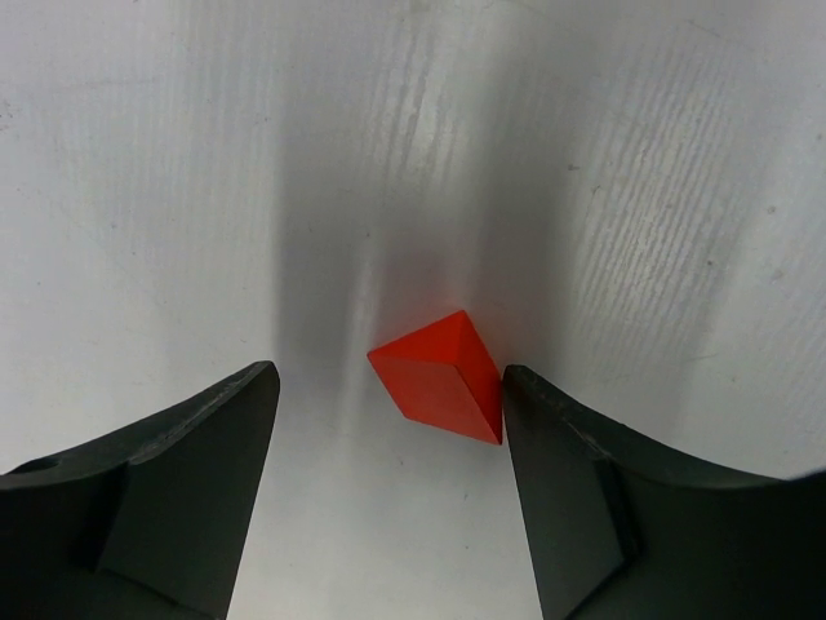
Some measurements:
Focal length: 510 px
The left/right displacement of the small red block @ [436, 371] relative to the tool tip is 0.013 m right.
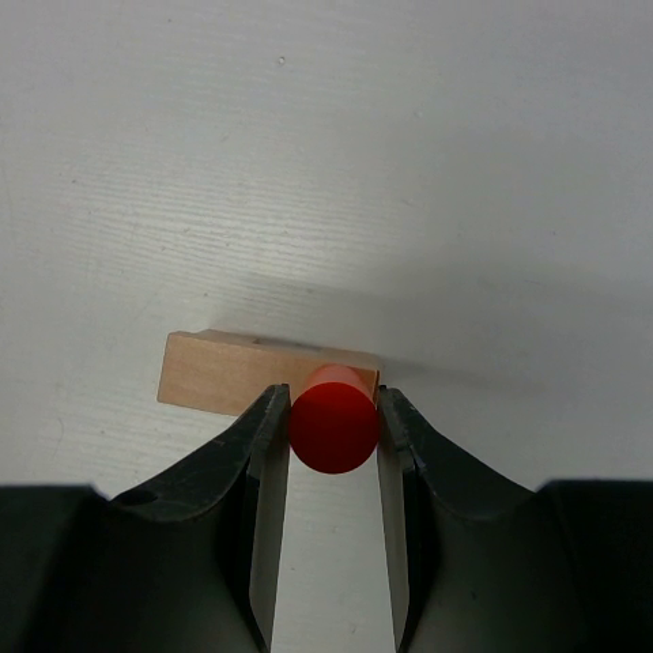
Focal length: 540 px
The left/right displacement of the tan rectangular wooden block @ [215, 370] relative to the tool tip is 0.041 m left.
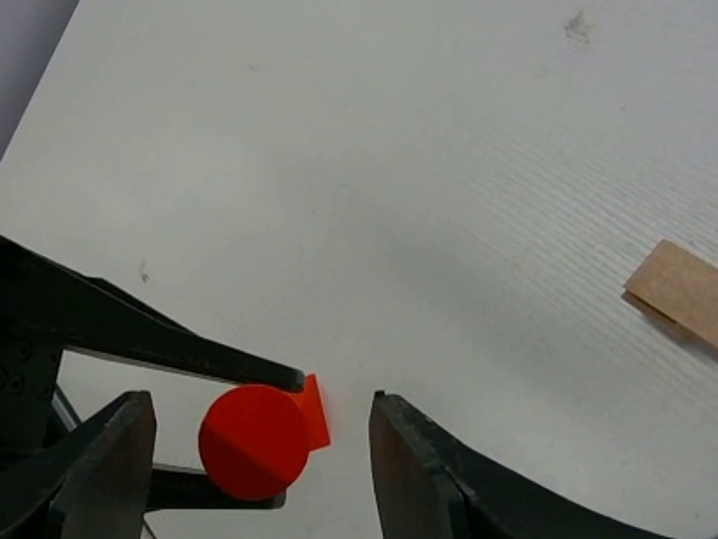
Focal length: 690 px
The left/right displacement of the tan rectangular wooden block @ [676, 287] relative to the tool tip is 0.167 m right.
